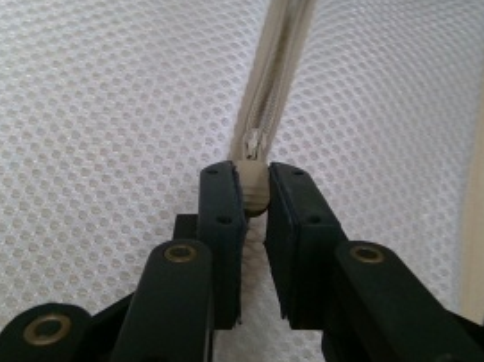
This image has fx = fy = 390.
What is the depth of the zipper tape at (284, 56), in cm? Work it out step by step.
Actual size ~ 1.4 cm
Opposite edges: (247, 90), (285, 99)
Size in the image = sqrt((285 - 247)**2 + (99 - 90)**2) = 39 px
Depth = focal length * actual size / size in the image = 390 * 1.4 / 39 = 14.0 cm
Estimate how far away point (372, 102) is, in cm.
14.8
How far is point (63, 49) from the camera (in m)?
0.136
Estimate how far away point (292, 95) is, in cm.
14.4
